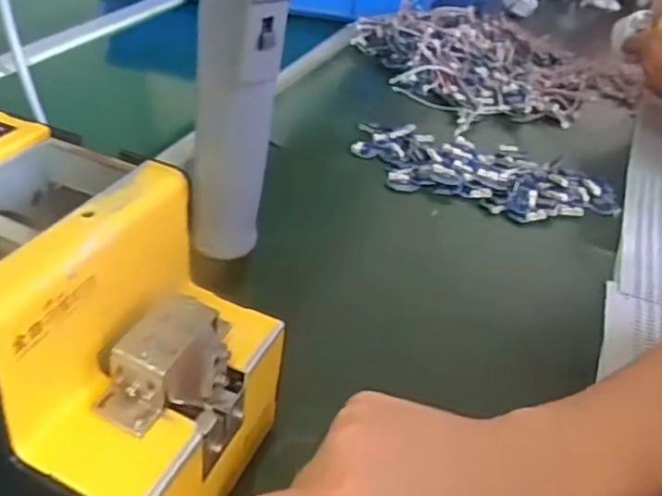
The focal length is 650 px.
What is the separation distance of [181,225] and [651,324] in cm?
34.5

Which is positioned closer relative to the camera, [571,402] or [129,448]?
[129,448]

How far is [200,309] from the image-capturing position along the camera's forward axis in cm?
28.2

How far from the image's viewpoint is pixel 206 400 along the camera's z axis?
0.28 m

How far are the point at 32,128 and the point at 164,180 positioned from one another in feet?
0.28

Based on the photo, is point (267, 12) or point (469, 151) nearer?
point (267, 12)

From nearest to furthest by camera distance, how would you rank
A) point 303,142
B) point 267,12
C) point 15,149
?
point 267,12
point 15,149
point 303,142

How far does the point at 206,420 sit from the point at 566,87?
0.72m

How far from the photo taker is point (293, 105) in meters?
0.69

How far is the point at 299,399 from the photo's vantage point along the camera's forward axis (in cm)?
36.8

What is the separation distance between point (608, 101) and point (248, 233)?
66.2 cm

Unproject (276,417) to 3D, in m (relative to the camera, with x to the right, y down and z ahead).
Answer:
(-0.032, 0.093, 0.360)

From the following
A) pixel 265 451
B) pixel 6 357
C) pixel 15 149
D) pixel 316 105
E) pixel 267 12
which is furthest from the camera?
pixel 316 105

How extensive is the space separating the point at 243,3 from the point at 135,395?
159 millimetres

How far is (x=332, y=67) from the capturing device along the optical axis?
2.611 ft

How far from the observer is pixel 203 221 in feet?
1.00

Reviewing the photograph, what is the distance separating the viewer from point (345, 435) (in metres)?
0.27

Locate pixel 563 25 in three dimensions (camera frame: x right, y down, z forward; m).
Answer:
(0.439, -0.434, 1.294)

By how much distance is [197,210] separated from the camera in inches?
11.89

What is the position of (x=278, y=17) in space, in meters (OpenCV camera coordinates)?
(-0.021, -0.087, 0.238)

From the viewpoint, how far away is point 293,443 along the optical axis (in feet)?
1.17

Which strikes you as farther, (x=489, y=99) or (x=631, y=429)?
(x=489, y=99)

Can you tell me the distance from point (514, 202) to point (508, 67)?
0.32m
